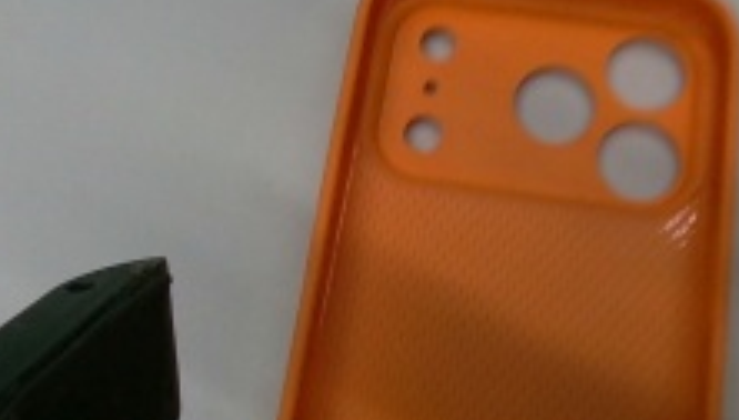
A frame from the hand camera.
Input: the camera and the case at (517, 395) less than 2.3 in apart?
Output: No.
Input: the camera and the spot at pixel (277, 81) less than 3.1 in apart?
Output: No.
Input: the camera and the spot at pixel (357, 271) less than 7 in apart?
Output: Yes.
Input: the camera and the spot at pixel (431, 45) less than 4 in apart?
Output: No.
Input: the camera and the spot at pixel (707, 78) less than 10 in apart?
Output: Yes.
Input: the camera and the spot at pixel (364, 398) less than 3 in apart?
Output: No.
